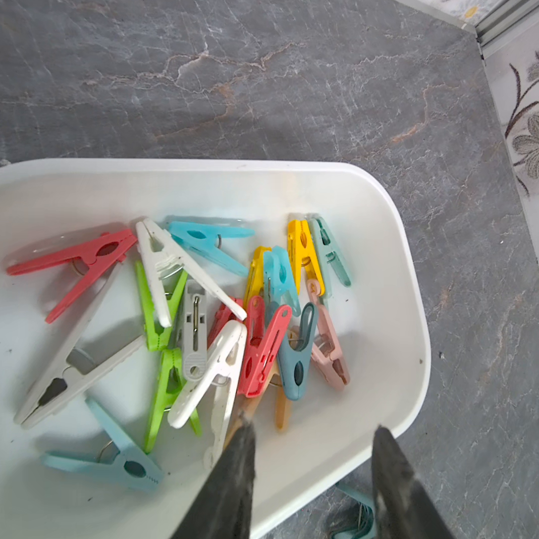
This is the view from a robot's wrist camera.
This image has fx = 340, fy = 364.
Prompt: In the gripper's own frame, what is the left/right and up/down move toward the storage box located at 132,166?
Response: 7.6 centimetres left, 5.2 centimetres up

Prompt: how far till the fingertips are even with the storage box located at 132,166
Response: 8.1 centimetres

